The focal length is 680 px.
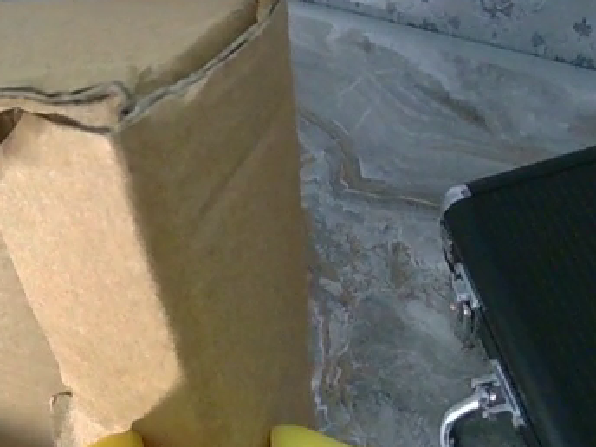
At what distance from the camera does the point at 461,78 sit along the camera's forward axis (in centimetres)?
49.3

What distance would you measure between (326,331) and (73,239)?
0.342 m

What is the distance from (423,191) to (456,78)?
10.0 centimetres

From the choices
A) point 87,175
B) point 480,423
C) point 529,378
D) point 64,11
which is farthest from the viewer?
point 480,423

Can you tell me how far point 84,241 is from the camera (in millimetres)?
66

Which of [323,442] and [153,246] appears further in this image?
[323,442]

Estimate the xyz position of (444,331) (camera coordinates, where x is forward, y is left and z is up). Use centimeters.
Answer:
(39.0, -7.9, -6.0)

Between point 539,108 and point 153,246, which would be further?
point 539,108

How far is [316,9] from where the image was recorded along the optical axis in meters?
0.571

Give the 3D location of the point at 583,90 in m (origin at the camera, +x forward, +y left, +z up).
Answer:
(0.468, -0.184, 0.087)

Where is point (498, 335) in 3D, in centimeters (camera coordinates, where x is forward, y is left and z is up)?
(32.3, -8.9, -5.1)

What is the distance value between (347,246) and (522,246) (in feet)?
0.396

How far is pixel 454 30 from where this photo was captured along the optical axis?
536 millimetres

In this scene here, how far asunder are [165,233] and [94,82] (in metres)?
0.015

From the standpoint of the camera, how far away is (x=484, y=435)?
1.160ft

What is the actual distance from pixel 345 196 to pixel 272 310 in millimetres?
372

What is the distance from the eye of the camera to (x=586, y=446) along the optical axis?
283 millimetres

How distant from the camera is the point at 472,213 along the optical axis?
353mm

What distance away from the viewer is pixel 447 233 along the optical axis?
14.17 inches

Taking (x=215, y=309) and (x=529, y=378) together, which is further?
(x=529, y=378)

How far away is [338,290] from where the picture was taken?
1.364 ft

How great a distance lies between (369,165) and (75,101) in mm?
414

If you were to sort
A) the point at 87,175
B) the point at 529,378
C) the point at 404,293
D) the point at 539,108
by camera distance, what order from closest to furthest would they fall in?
1. the point at 87,175
2. the point at 529,378
3. the point at 404,293
4. the point at 539,108
